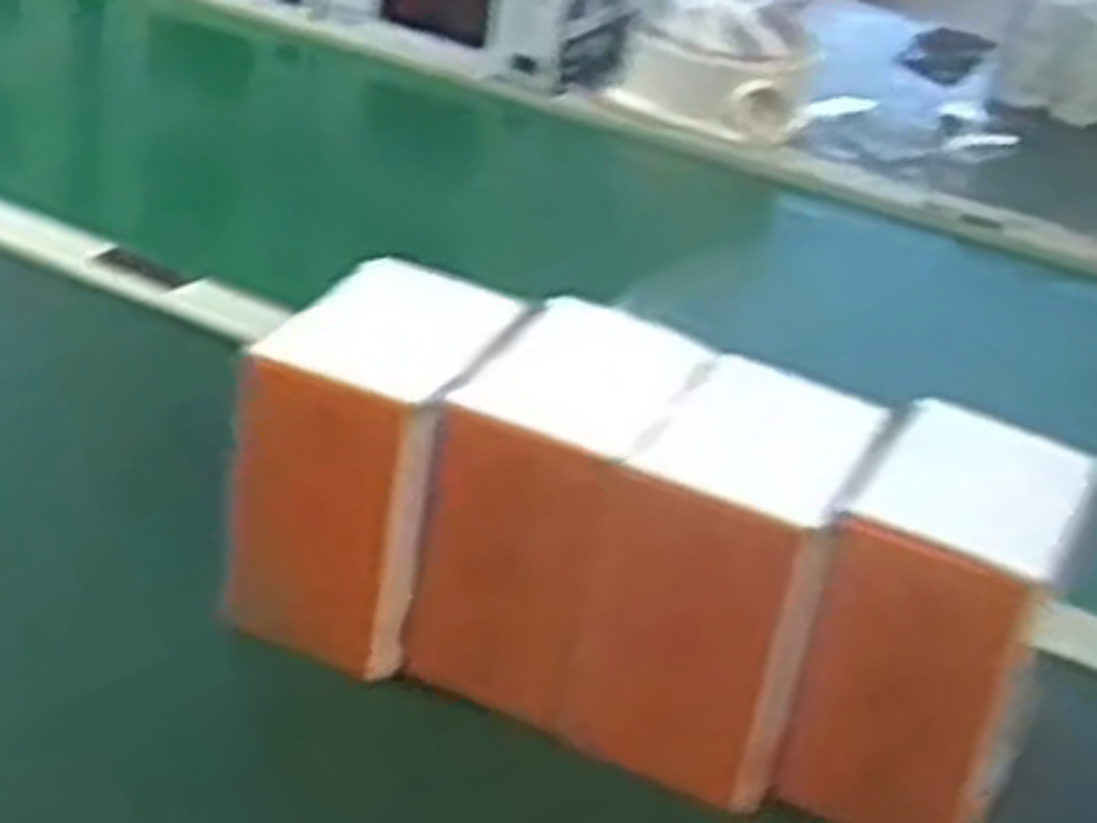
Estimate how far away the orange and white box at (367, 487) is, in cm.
64.2
